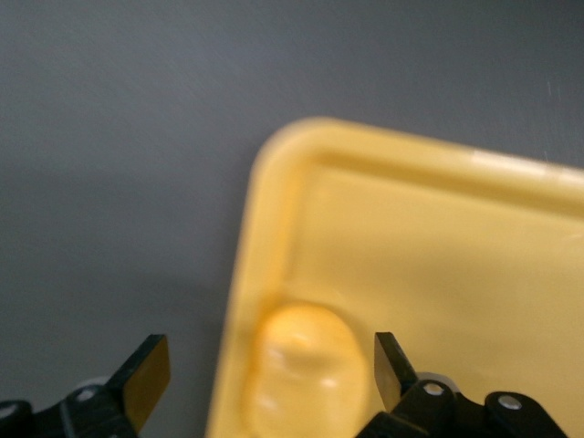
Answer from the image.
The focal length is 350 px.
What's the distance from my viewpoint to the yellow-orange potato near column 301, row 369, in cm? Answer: About 19.8 centimeters
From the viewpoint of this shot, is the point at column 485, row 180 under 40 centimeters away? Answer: Yes
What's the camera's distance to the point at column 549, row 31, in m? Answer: About 0.197 meters
